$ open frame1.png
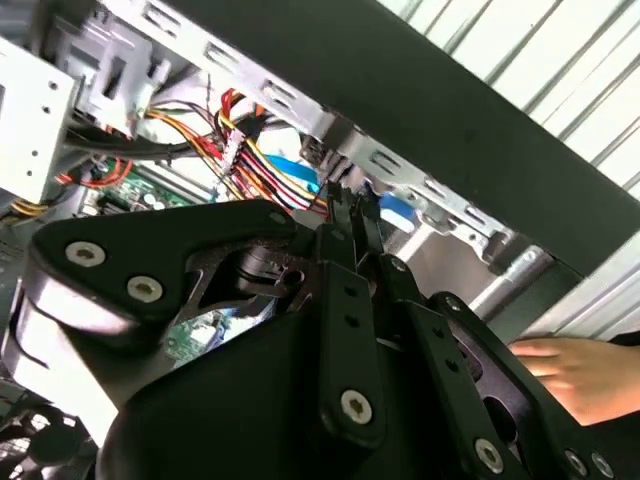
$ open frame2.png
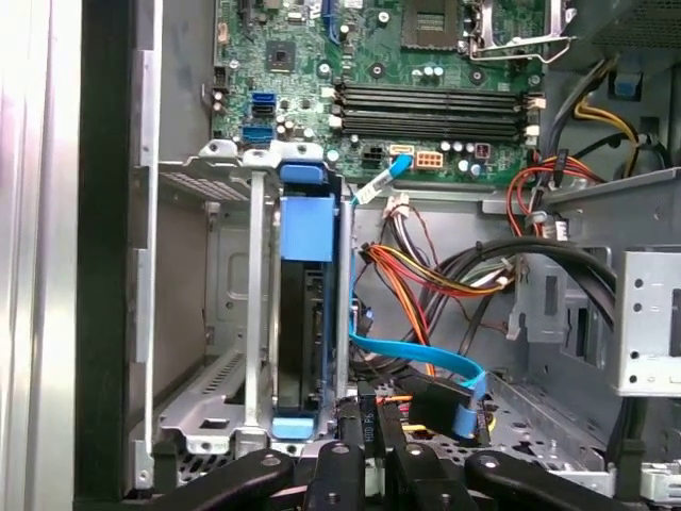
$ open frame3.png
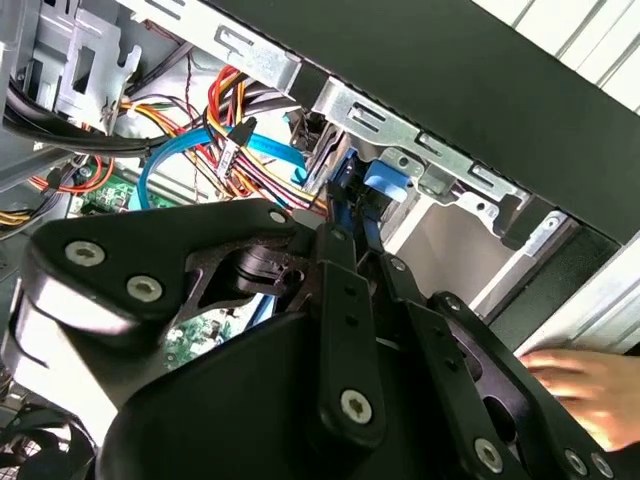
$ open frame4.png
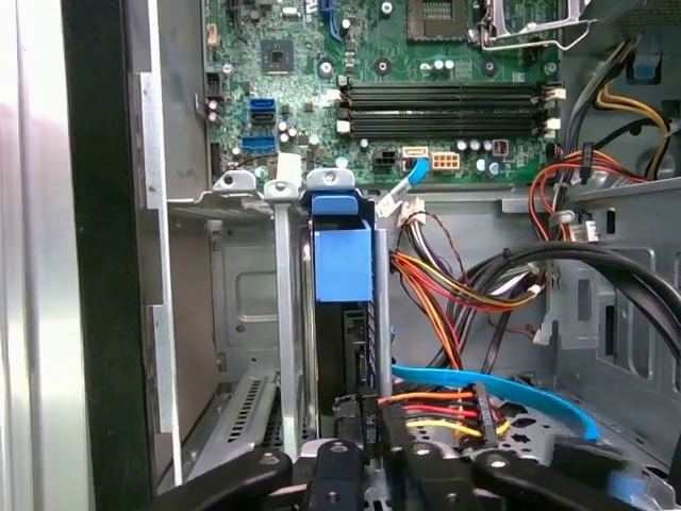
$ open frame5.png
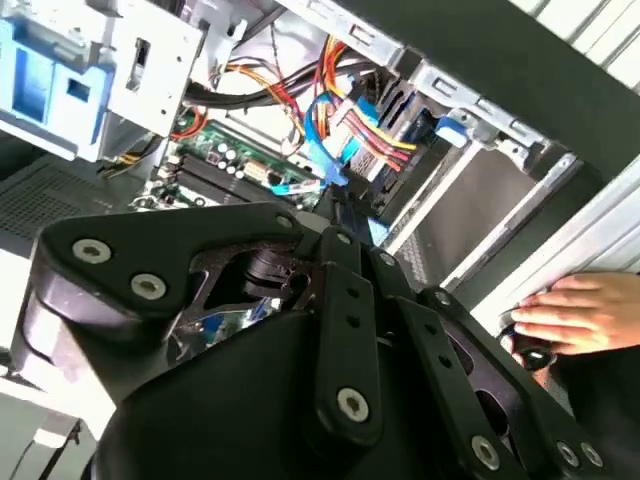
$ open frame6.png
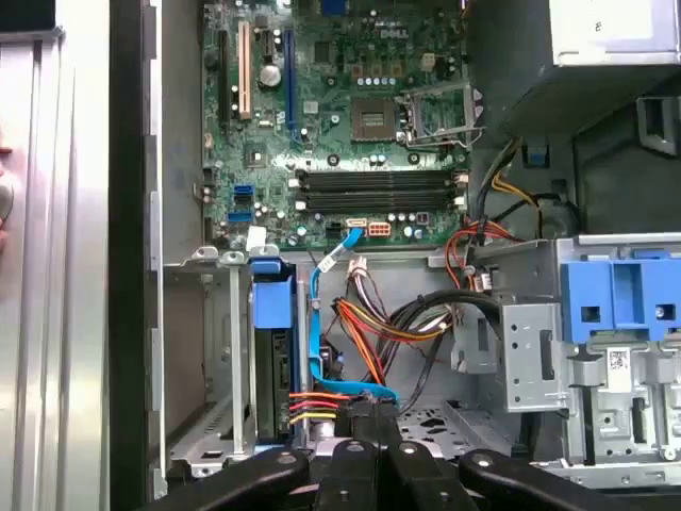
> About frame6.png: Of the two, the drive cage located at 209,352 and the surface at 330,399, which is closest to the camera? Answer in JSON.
{"answer": "surface at 330,399"}
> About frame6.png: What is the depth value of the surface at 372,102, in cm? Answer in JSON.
{"answer_cm": 39.0}
